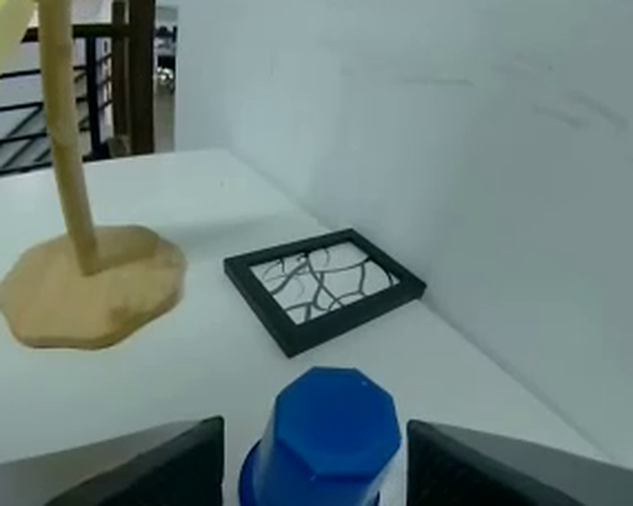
Determine whether the spot at x=185, y=271 is positioned farther from the camera than the blue cup.
yes
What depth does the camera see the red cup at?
I don't see the red cup anywhere in the frame.
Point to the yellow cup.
I'd need a view that shows the yellow cup, and this one doesn't.
